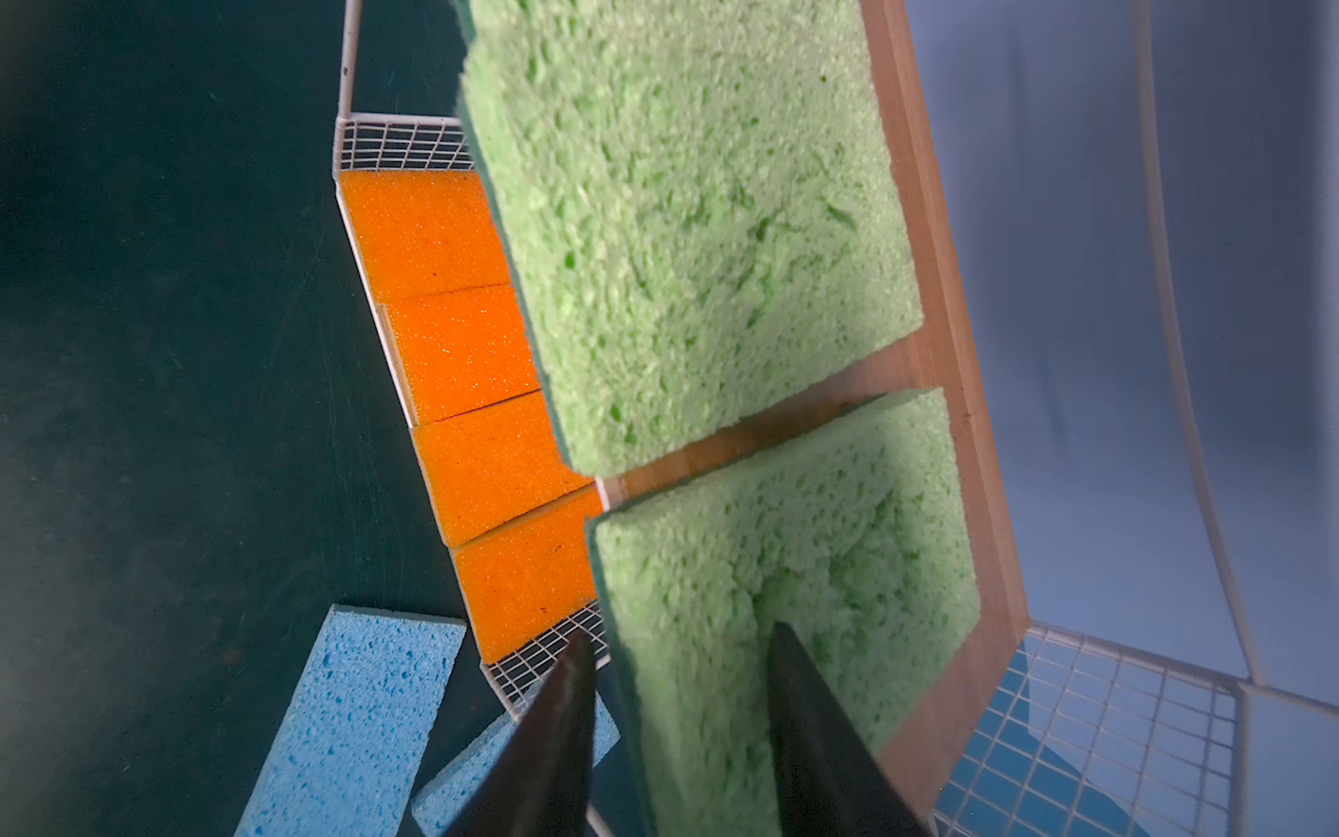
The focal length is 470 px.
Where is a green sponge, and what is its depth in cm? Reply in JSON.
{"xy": [676, 132], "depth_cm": 9.4}
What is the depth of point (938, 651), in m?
0.131
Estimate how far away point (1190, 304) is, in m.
0.250
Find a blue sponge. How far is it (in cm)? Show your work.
Location: (346, 751)
Endpoints: (288, 708), (422, 753)
Apparent size = sqrt((422 - 288)^2 + (753 - 708)^2) = 141 px
True size ≈ 7.7 cm
Distance from the camera = focal length * true size / apparent size = 470 * 7.7 / 141 = 25.7 cm
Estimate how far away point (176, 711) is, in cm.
23.4
